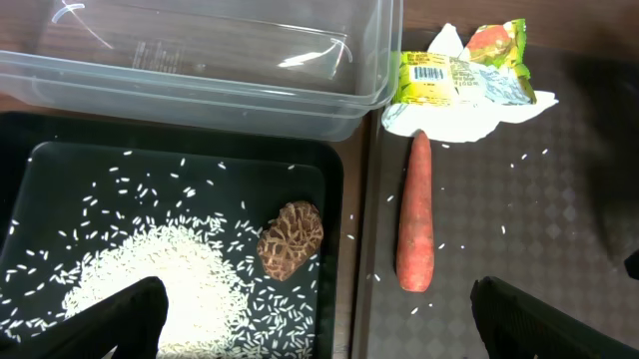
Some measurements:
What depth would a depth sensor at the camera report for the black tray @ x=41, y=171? about 26.6 cm
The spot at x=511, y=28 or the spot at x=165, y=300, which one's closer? the spot at x=165, y=300
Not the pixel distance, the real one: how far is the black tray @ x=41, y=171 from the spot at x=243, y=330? about 21.2 cm
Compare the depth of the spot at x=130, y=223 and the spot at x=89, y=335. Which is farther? the spot at x=130, y=223
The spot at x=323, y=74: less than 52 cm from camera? yes
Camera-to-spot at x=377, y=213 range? about 28.0 cm
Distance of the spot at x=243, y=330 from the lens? about 25.1 cm
